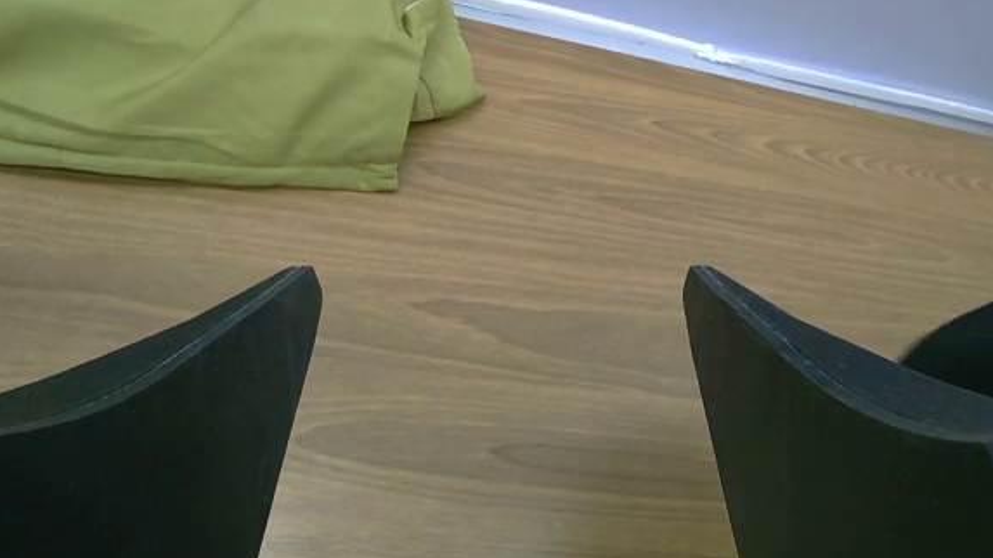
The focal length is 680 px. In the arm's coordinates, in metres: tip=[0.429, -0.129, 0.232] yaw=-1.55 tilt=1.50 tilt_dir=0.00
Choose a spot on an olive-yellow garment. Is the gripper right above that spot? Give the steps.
Olive-yellow garment: at (174, 25)
Where the gripper would land: (392, 497)
Error right in the image ≈ -0.149 m
Error up in the image ≈ 0.220 m
Image right, in the arm's axes = (cos(yaw), sin(yaw)) = (cos(-1.55), sin(-1.55)) = (0.021, -1.000)
Image up, in the arm's axes = (-sin(yaw), cos(yaw)) = (1.000, 0.021)
Move = error right * image right + error up * image up = -0.149 * (0.021, -1.000) + 0.220 * (1.000, 0.021) = (0.217, 0.154) m
Target = tip + move = (0.429, -0.129) + (0.217, 0.154) = (0.646, 0.025) m
Distance to move = sqrt(0.217^2 + 0.154^2) = 0.266 m
Lined up (within 0.02 m)? 0.266 >= 0.02, so no
